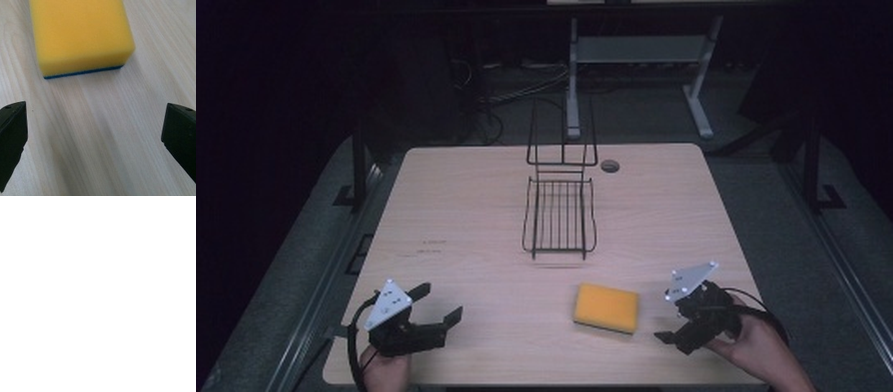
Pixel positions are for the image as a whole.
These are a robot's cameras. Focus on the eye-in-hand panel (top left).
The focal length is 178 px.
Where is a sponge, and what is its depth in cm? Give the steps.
Position in the image: (81, 34)
Endpoints: (34, 40), (129, 26)
Size in pixels = √((129 − 34)² + (40 − 26)²) = 96 px
Actual size ≈ 6.9 cm
Distance = focal length × actual size / size in pixels = 178 × 6.9 / 96 = 12.8 cm
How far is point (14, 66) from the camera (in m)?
0.153
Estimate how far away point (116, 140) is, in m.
0.145
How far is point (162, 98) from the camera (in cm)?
15.4
